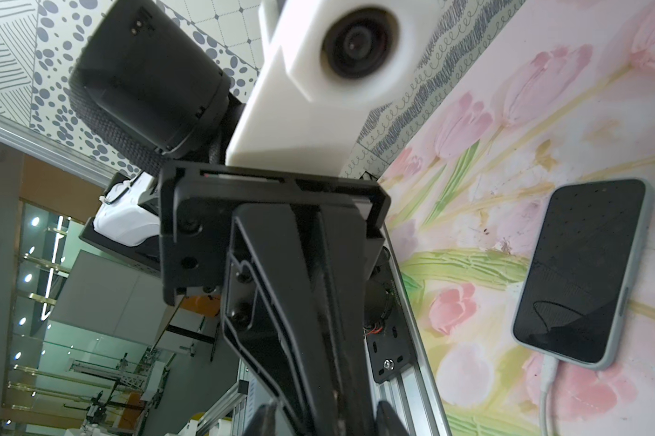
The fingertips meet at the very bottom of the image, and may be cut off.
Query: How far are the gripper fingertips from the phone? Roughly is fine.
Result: 280 mm
